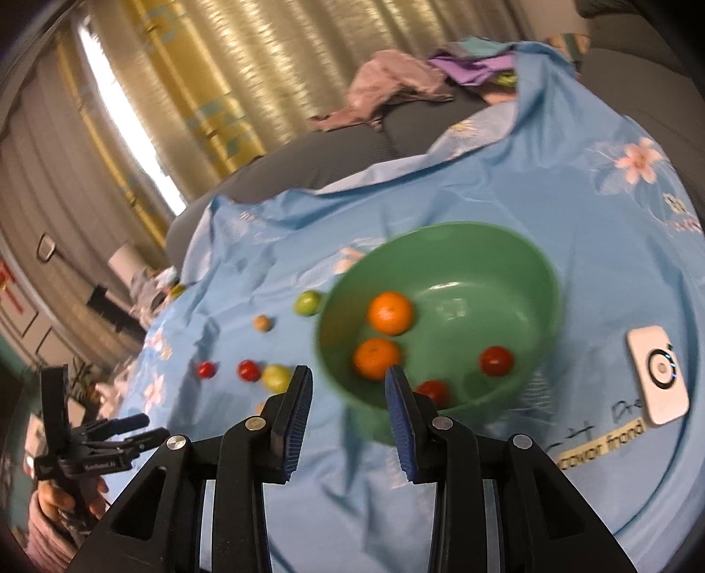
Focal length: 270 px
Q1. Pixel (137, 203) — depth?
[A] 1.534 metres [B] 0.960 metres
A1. B

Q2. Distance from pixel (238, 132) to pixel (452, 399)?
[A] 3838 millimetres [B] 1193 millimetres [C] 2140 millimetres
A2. B

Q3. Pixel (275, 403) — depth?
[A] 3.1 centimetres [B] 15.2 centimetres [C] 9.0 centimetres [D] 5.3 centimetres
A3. C

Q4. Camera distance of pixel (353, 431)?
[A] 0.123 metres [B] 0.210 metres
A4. B

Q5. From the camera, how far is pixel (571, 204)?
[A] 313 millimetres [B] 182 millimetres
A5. A

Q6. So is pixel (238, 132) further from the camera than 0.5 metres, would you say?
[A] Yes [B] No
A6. A

